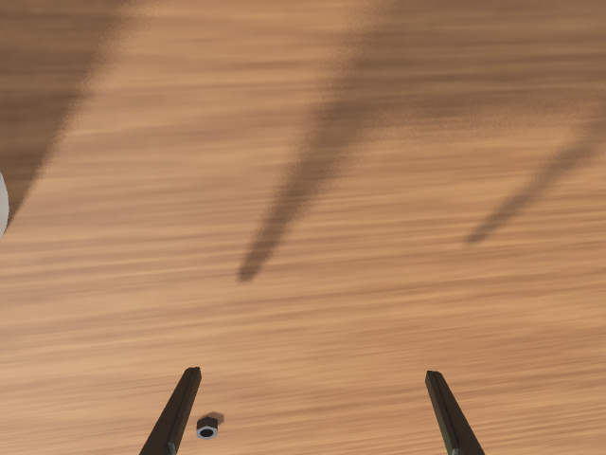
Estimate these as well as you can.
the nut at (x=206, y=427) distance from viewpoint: 7.1 inches
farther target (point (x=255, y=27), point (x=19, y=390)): Point (x=19, y=390)
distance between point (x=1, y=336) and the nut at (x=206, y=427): 3.7 inches
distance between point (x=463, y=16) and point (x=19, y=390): 8.6 inches
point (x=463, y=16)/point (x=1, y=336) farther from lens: Point (x=1, y=336)
